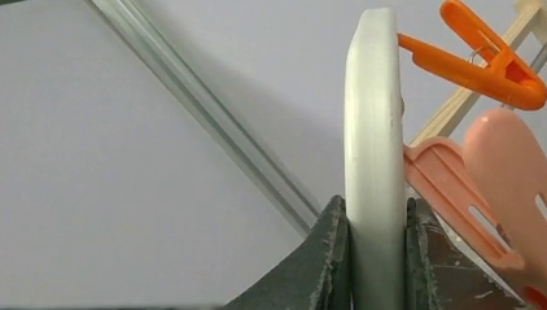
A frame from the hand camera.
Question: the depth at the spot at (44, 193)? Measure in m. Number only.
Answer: 0.528

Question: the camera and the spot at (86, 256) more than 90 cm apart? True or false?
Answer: False.

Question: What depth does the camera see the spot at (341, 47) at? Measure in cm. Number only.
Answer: 61.3

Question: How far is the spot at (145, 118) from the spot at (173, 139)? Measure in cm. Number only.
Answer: 3.6

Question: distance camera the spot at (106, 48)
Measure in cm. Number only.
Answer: 67.6

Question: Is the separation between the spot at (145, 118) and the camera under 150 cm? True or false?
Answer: True.

